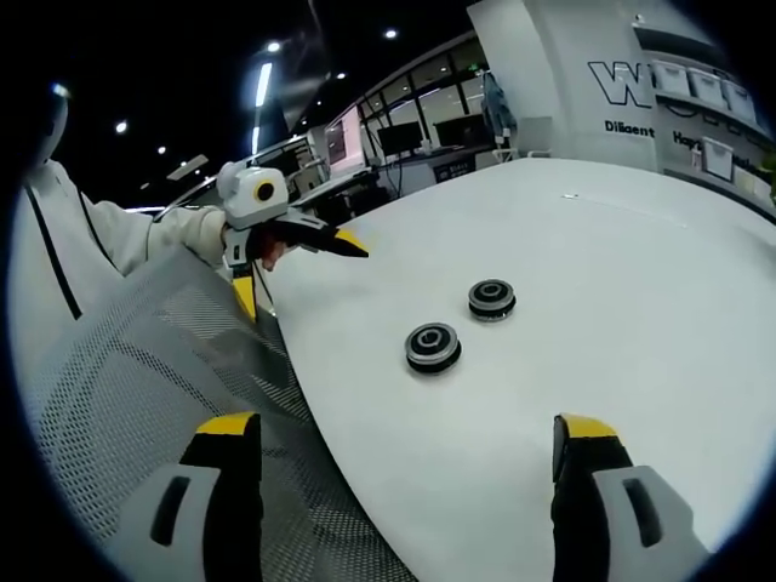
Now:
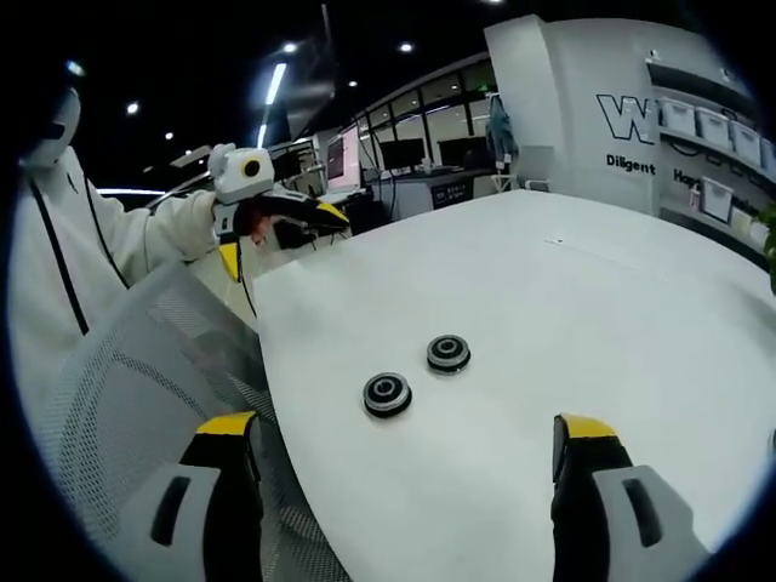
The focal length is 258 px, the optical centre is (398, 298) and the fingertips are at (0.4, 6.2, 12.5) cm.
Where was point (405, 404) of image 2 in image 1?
[454, 355]
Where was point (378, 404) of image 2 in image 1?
[424, 357]
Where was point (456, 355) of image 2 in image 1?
[501, 298]
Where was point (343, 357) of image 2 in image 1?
[375, 318]
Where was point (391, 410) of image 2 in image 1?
[439, 363]
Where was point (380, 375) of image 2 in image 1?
[423, 326]
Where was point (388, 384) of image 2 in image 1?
[434, 335]
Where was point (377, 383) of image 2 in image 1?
[421, 335]
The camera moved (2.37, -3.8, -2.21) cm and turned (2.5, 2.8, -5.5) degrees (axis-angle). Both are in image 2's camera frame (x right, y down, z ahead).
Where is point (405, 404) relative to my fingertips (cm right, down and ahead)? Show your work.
Match in image 1: (454, 355)
Lens distortion: too large to triangulate
Depth by eye ≈ 21.3 cm
Right of the camera ≈ 0.6 cm
Down from the camera ≈ 9.3 cm
Offset = (right, down, depth) − fingertips = (0.6, 9.3, 21.3) − (0.4, 6.2, 12.5) = (0.2, 3.1, 8.8) cm
Between the fingers? no
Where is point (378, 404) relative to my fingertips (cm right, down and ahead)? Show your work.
Match in image 1: (424, 357)
Lens distortion: too large to triangulate
Depth by eye ≈ 20.9 cm
Right of the camera ≈ -1.7 cm
Down from the camera ≈ 9.2 cm
Offset = (right, down, depth) − fingertips = (-1.7, 9.2, 20.9) − (0.4, 6.2, 12.5) = (-2.1, 3.0, 8.4) cm
Between the fingers? no
